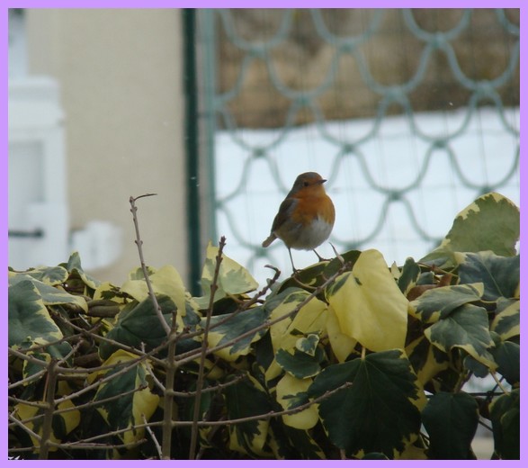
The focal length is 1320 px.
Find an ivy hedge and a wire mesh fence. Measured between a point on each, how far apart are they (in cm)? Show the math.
Ivy hedge: at (274, 355), depth: about 178.9 cm
Wire mesh fence: at (358, 120), depth: about 350.6 cm
Offset in the image plane: about 52.4 cm
Depth offset = 350.6 - 178.9 = 171.7 cm
Total distance = sqrt(offset in the image plane^2 + depth offset^2) = sqrt(52.4^2 + 171.7^2) = 179.5 cm
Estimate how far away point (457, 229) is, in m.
1.881
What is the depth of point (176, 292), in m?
1.831
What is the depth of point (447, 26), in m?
3.501
